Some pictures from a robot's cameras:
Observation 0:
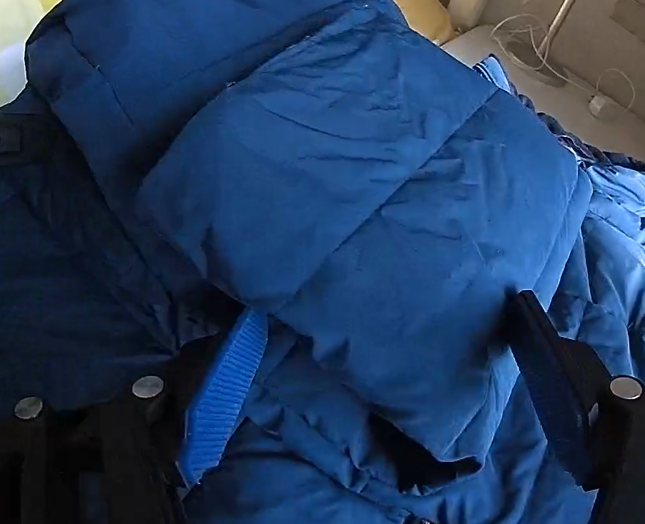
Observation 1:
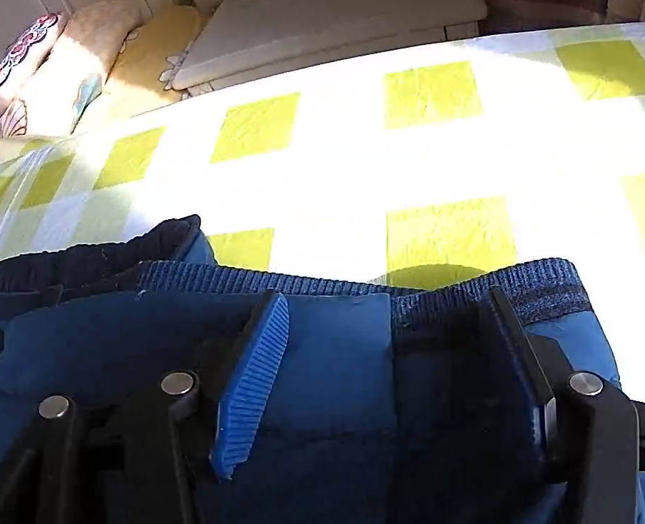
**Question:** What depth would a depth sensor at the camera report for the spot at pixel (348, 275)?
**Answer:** The camera sees the spot at pixel (348, 275) at a depth of 19.7 cm.

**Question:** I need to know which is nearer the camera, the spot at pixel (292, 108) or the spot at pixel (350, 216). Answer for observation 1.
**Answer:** Looking at the spot at pixel (292, 108) and the spot at pixel (350, 216), what sits nearer the lens is the spot at pixel (350, 216).

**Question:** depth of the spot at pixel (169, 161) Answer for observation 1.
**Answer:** The distance from the camera to the spot at pixel (169, 161) comes out to 29.0 cm.

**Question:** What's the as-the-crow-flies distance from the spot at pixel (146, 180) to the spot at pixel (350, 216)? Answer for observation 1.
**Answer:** Measured in 3D, the distance from the spot at pixel (146, 180) to the spot at pixel (350, 216) is 15.9 cm.

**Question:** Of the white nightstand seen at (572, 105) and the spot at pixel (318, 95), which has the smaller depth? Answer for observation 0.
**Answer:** Between the white nightstand seen at (572, 105) and the spot at pixel (318, 95), the lens is nearest to the spot at pixel (318, 95).

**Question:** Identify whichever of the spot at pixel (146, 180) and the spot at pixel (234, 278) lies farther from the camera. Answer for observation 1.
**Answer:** Comparing the spot at pixel (234, 278) and the spot at pixel (146, 180), the more distant object is the spot at pixel (146, 180).

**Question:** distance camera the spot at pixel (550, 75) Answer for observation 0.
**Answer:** The estimated depth of the spot at pixel (550, 75) from the camera is 73.9 cm.

